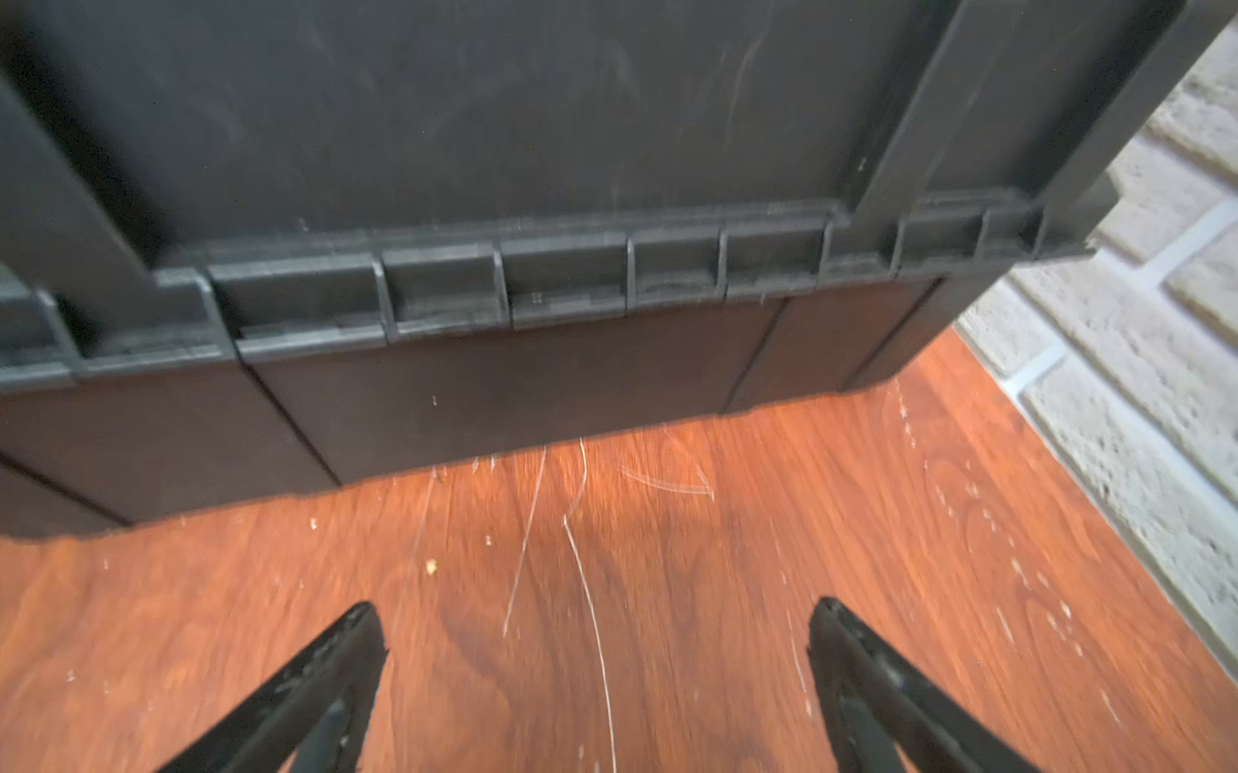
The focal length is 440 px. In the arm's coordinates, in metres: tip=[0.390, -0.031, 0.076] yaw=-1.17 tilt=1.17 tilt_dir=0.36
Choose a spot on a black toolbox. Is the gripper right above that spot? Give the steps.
Black toolbox: pixel (535, 268)
Spot straight below the gripper: (582, 678)
Gap right in the image: about -0.021 m
Gap up in the image: about 0.062 m
Image right, in the arm's axes = (cos(yaw), sin(yaw)) = (cos(-1.17), sin(-1.17)) = (0.390, -0.921)
Image up, in the arm's axes = (-sin(yaw), cos(yaw)) = (0.921, 0.390)
Move = gap right * image right + gap up * image up = -0.021 * (0.390, -0.921) + 0.062 * (0.921, 0.390) = (0.049, 0.044) m
New position = tip + move = (0.390, -0.031) + (0.049, 0.044) = (0.439, 0.013) m
Length of the move = sqrt(0.049^2 + 0.044^2) = 0.066 m
Lined up (within 0.02 m)? 0.066 >= 0.02, so no
